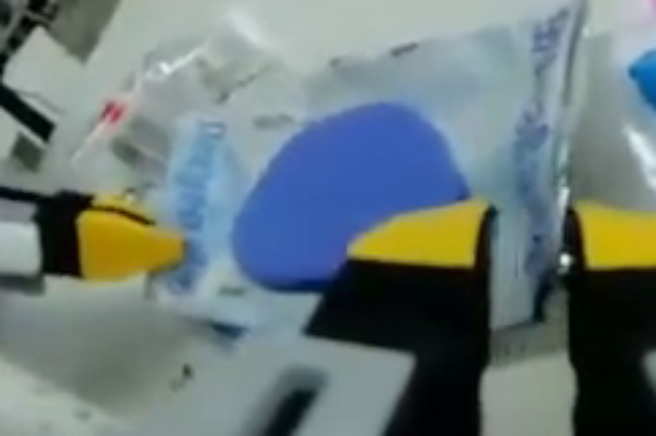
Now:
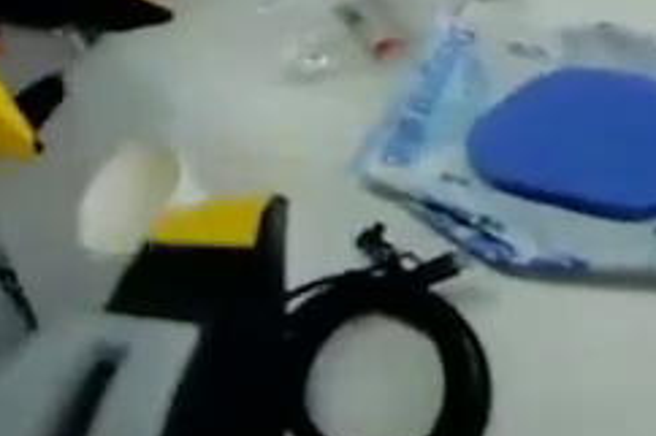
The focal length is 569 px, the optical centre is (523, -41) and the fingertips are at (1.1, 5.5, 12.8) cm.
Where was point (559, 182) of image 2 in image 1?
[318, 260]
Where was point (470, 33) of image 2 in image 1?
[219, 124]
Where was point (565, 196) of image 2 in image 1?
[325, 274]
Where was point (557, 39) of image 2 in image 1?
[301, 96]
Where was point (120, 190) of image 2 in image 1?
out of view
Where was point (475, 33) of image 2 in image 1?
[224, 122]
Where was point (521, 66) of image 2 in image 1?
[269, 140]
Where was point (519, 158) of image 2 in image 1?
[277, 246]
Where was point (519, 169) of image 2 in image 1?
[280, 258]
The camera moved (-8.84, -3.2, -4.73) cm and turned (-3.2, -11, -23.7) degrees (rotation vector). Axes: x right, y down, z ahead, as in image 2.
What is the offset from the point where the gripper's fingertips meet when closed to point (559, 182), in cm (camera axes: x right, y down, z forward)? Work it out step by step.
Match in image 1: (318, 260)
Lens distortion: too large to triangulate
Depth by eye ~ 23.1 cm
Right of the camera ~ 1.6 cm
Down from the camera ~ 9.6 cm
Offset = (right, down, depth) - fingertips = (1.6, 9.6, 23.1) - (1.1, 5.5, 12.8) = (0.5, 4.1, 10.3) cm
Would the fingertips close on that exact spot? no
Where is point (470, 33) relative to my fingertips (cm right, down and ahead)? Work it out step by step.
Match in image 1: (219, 124)
Lens distortion: too large to triangulate
Depth by eye ~ 31.7 cm
Right of the camera = (x - centre x) * depth / focal length = (470 - 523) * 31.7 / 569 = -3.0 cm
Down from the camera = (y - centre y) * depth / focal length = (33 - (-41)) * 31.7 / 569 = 4.1 cm
Offset = (right, down, depth) - fingertips = (-3.0, 4.1, 31.7) - (1.1, 5.5, 12.8) = (-4.1, -1.4, 18.9) cm
Would the fingertips close on that exact spot? no
